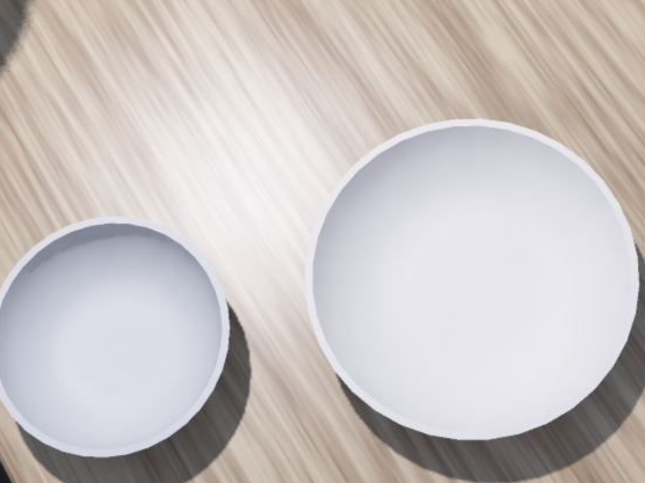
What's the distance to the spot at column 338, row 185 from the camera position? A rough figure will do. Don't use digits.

Twenty-one inches.

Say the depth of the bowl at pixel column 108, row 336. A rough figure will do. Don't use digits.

Twenty-two inches.

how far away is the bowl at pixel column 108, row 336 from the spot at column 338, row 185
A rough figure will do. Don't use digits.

Five inches.

